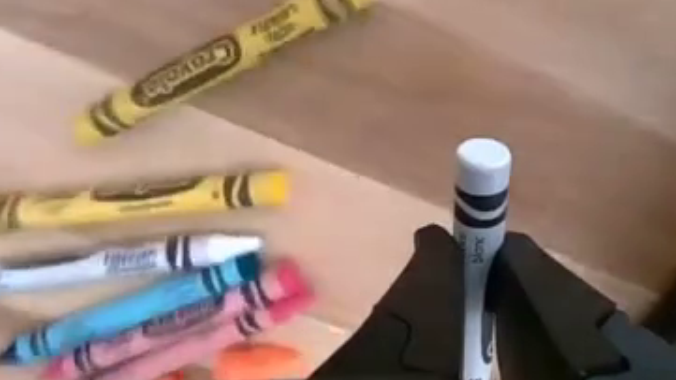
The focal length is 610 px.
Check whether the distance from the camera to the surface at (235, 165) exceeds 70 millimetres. yes
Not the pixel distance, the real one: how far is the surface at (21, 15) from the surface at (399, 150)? about 91 millimetres
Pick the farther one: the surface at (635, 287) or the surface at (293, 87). the surface at (635, 287)
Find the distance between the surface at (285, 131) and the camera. about 154 millimetres
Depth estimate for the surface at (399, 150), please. about 153 millimetres
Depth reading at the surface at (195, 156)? about 161 millimetres
